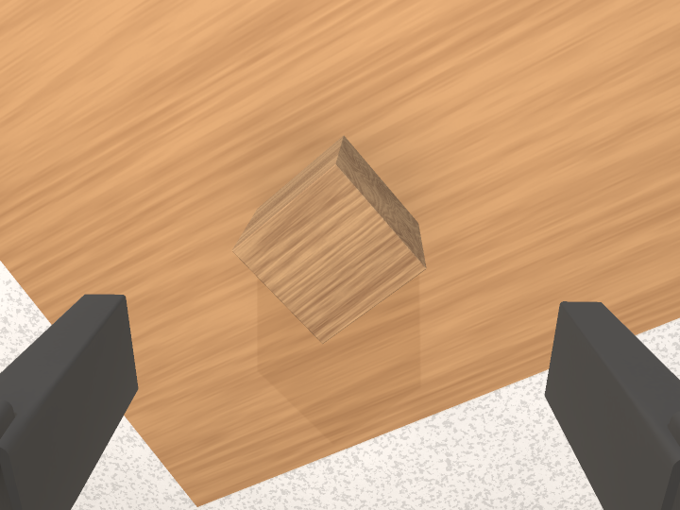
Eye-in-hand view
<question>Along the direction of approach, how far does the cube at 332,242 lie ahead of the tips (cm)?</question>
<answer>8.0 centimeters</answer>
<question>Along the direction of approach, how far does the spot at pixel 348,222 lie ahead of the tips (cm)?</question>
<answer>8.0 centimeters</answer>
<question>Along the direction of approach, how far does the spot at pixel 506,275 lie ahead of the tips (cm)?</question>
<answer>12.4 centimeters</answer>
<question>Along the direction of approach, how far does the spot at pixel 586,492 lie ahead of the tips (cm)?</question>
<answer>12.3 centimeters</answer>
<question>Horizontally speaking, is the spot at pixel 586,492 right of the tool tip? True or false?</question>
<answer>true</answer>
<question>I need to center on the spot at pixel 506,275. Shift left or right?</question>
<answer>right</answer>
